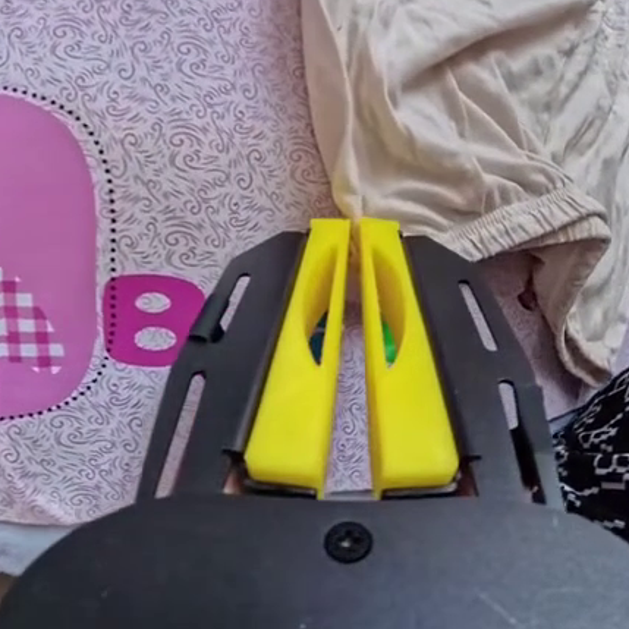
Query: How far away does the spot at pixel [201, 569] sit from the point where this was shot? Roughly is fine. Reply in plain English.
Result: The spot at pixel [201, 569] lies at roughly 5 cm from the camera.
Query: Quick one: depth of the spot at pixel [402, 525]? Roughly is fine. Reply in plain English.
Result: The camera sees the spot at pixel [402, 525] at a depth of 6 cm.
Query: Estimate how far from the lens the spot at pixel [315, 574] is. Roughly is fine. Reply in plain English.
Result: The depth of the spot at pixel [315, 574] is 5 cm.
Query: Quick one: depth of the spot at pixel [483, 516]? Roughly is fine. Reply in plain English.
Result: The camera sees the spot at pixel [483, 516] at a depth of 5 cm.
Query: Quick check: how far is the spot at pixel [201, 569] from the spot at pixel [402, 513]? Roughly is fine. Reply in plain English.
Result: distance from the spot at pixel [201, 569] to the spot at pixel [402, 513] is roughly 3 cm
